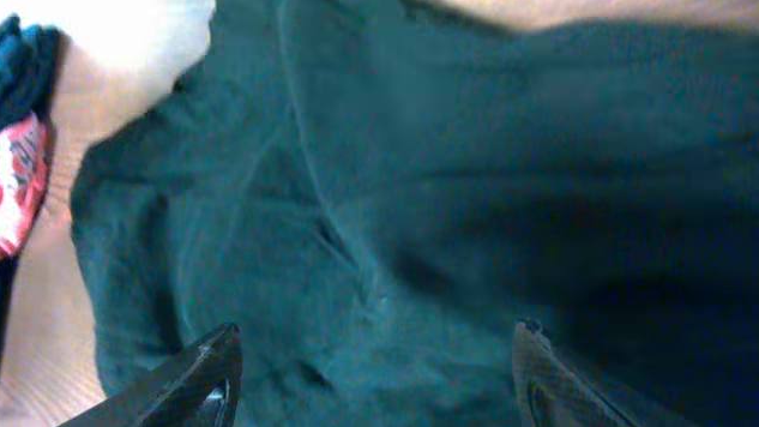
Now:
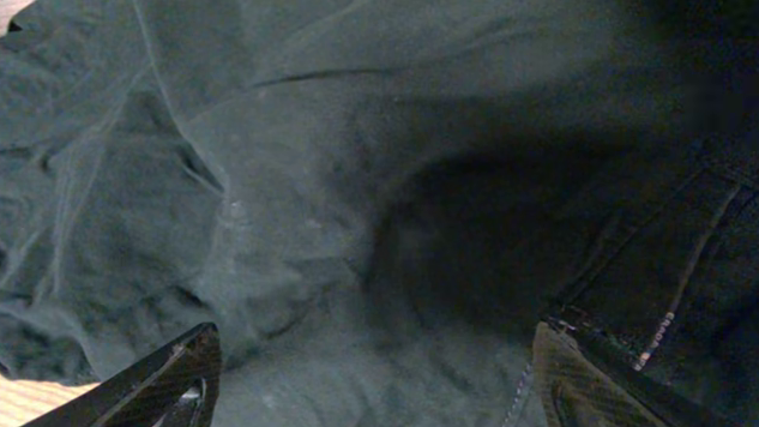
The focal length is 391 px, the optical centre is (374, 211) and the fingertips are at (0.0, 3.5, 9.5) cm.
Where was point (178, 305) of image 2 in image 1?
[302, 382]
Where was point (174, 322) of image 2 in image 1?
[297, 400]
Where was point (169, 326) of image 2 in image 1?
[292, 404]
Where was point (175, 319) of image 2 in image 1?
[298, 397]
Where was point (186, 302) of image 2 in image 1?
[311, 381]
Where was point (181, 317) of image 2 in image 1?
[304, 395]
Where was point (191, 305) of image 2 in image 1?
[315, 384]
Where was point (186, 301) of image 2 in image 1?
[311, 379]
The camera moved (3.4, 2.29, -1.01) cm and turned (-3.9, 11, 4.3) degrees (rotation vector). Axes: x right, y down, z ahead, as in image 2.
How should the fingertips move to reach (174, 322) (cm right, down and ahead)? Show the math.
Same point in image 1: (297, 400)
Lens distortion: small
Without the rotation = (297, 400) rotated by (3.9, -11, -4.3) degrees = (233, 385)
Parallax in y = 385 - 322 = 63 px
Pixels from centre = 385 - 211 = 174 px
Depth = (focal length · move down - pixels from centre · move ahead) / parallax = (391 · 2.29 - 174 · (-1.01)) / 63 = (895.39 - (-175.74)) / 63 = 1071.13 / 63 = 17.0 cm
Right of the camera = (x - centre x) · depth / focal length = (174 - 374) · 17.0 / 391 = -8.7 cm
Down from the camera = (y - centre y) · depth / focal length = (322 - 211) · 17.0 / 391 = 4.8 cm
From the fingertips = (right, down, depth) - fingertips = (-8.7, 4.8, 17.0) - (0.0, 3.5, 9.5) = (-8.7, 1.3, 7.5) cm
Between the fingers? no
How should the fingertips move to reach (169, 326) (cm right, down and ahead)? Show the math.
Same point in image 1: (292, 404)
Lens distortion: small
Without the rotation = (292, 404) rotated by (3.9, -11, -4.3) degrees = (228, 390)
Parallax in y = 390 - 326 = 64 px
Pixels from centre = 390 - 211 = 179 px
Depth = (focal length · move down - pixels from centre · move ahead) / parallax = (391 · 2.29 - 179 · (-1.01)) / 64 = (895.39 - (-180.79)) / 64 = 1076.18 / 64 = 16.8 cm
Right of the camera = (x - centre x) · depth / focal length = (169 - 374) · 16.8 / 391 = -8.8 cm
Down from the camera = (y - centre y) · depth / focal length = (326 - 211) · 16.8 / 391 = 4.9 cm
From the fingertips = (right, down, depth) - fingertips = (-8.8, 4.9, 16.8) - (0.0, 3.5, 9.5) = (-8.8, 1.4, 7.3) cm
Between the fingers? no
